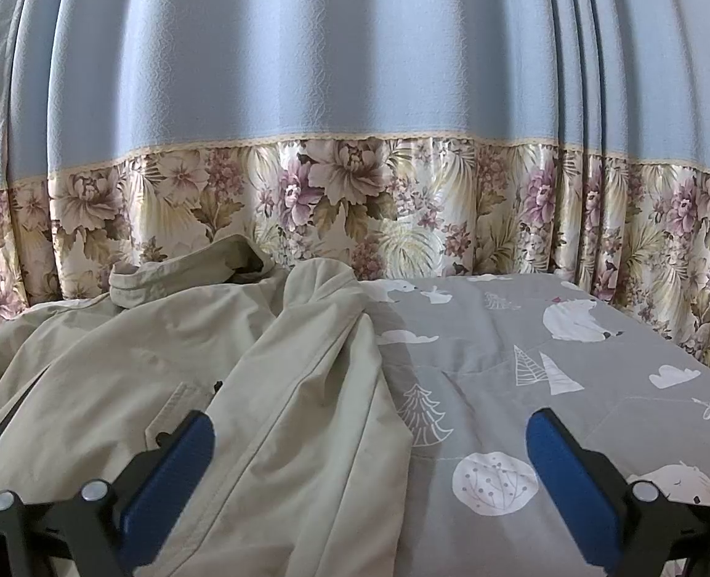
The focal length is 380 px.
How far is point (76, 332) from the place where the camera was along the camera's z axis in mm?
347

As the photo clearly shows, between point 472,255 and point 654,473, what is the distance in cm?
53.2

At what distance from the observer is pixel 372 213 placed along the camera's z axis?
2.335 ft

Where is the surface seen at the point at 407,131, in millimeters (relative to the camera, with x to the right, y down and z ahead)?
(93, -281, 631)

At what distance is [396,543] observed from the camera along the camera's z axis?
6.13 inches

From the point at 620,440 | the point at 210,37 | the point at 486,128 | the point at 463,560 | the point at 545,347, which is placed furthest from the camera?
the point at 486,128

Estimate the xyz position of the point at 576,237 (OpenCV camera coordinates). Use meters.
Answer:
(0.435, -0.105, 0.652)

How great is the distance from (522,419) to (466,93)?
0.538 m

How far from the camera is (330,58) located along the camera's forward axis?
1.858 ft

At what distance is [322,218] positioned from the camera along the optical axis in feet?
2.104

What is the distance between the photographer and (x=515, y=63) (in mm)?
604

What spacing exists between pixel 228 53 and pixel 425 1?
0.364m

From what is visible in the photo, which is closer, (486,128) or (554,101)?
(554,101)

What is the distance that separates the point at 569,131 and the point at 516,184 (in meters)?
0.155

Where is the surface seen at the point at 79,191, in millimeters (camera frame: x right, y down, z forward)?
(-539, -194, 579)

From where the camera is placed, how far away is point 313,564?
0.448ft

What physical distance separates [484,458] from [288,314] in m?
0.206

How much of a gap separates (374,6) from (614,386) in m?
0.711

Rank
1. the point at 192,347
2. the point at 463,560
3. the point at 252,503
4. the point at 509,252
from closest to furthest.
the point at 463,560, the point at 252,503, the point at 192,347, the point at 509,252

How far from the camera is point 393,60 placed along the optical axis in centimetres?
59.5

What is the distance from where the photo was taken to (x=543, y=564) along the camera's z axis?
137mm

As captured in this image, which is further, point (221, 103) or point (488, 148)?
point (488, 148)

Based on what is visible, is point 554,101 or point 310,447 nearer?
point 310,447
